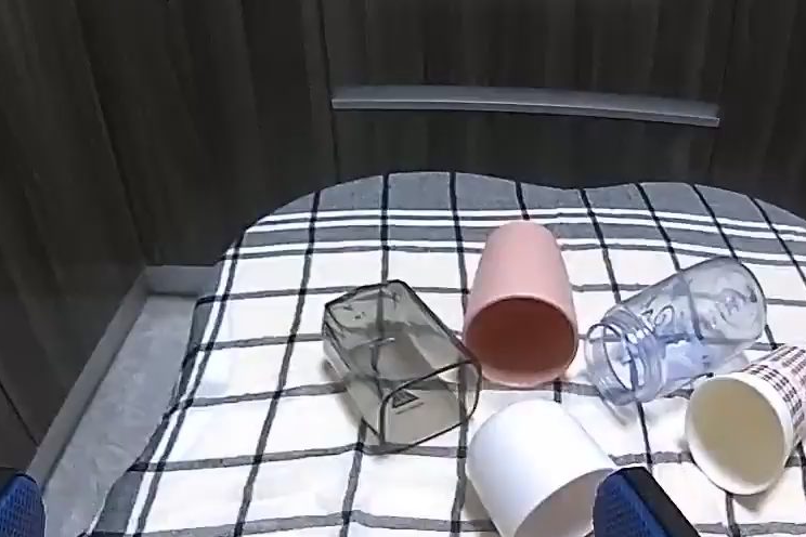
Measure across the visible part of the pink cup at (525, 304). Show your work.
Actual size ≈ 6.5 cm
Endpoints: (466, 304), (573, 304)
Size in pixels = 573 − 466 = 107 px
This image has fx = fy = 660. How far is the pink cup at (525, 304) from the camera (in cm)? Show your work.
Distance = focal length × actual size ÷ size in pixels = 660 × 6.5 ÷ 107 = 40.1 cm
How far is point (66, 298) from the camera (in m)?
0.958
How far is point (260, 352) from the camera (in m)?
0.455
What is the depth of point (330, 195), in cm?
61.0
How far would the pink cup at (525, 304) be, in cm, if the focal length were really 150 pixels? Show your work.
Distance = focal length × actual size ÷ size in pixels = 150 × 6.5 ÷ 107 = 9.1 cm
